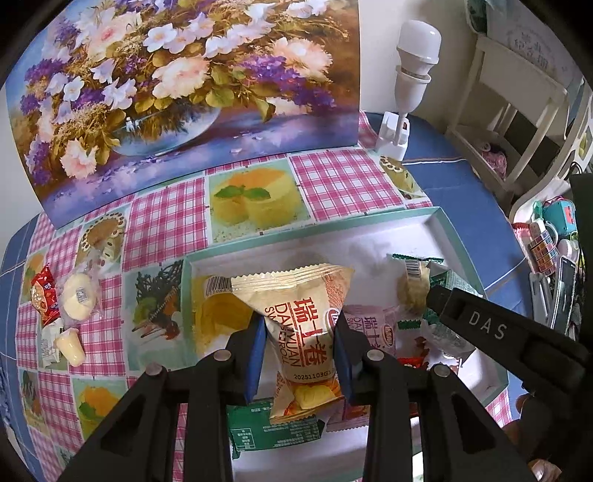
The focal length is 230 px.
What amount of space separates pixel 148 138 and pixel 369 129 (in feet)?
1.202

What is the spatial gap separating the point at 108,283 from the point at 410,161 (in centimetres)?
47.8

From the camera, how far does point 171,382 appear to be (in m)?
0.064

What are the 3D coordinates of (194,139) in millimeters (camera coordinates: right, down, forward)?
(-140, -158, 261)

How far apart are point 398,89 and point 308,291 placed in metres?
0.219

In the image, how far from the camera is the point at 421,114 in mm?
405

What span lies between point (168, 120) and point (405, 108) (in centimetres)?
29.1

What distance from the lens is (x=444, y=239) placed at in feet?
0.771

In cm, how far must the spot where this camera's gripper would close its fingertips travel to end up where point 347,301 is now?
9.5

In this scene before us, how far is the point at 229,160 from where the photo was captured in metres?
0.300

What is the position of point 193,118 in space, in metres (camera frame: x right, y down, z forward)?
(-0.136, -0.181, 0.240)

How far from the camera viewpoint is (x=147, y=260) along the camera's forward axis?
23.2cm

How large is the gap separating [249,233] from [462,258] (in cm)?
25.0

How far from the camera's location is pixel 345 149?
322mm

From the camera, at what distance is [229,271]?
22.1cm

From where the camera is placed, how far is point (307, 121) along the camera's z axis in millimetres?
284

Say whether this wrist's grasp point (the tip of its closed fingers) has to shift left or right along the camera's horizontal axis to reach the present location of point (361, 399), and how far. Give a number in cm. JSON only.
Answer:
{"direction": "right", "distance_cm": 2.2}

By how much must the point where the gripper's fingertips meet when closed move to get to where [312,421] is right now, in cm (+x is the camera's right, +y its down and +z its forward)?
(1.3, 9.1, 0.7)

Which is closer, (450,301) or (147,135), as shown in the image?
(450,301)

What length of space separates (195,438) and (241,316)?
12.9cm

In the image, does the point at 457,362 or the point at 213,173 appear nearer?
the point at 457,362

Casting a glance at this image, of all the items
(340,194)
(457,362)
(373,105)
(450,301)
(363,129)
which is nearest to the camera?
(450,301)

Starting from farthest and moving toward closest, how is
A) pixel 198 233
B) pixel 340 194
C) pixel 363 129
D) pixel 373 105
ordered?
1. pixel 373 105
2. pixel 363 129
3. pixel 340 194
4. pixel 198 233

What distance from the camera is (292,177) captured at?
0.952ft

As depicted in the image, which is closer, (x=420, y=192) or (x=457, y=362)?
(x=457, y=362)

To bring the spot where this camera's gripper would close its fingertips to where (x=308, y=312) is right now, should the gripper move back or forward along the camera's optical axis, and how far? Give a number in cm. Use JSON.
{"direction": "back", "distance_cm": 2.6}

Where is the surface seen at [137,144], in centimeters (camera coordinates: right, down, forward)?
(-22.4, -15.5, 23.6)
